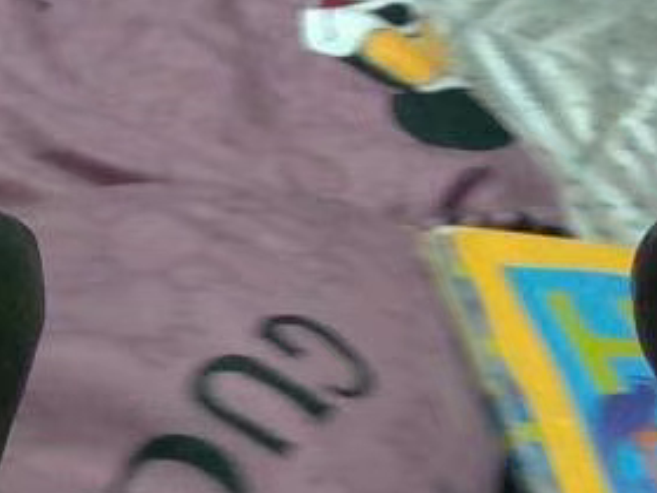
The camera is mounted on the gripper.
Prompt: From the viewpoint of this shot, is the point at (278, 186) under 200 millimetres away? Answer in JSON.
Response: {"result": false}

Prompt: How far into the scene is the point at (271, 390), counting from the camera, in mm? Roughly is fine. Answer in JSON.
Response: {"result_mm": 183}

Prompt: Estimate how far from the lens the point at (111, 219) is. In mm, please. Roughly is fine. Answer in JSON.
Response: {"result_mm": 221}

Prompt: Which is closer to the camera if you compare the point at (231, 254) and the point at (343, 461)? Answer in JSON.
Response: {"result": "point at (343, 461)"}

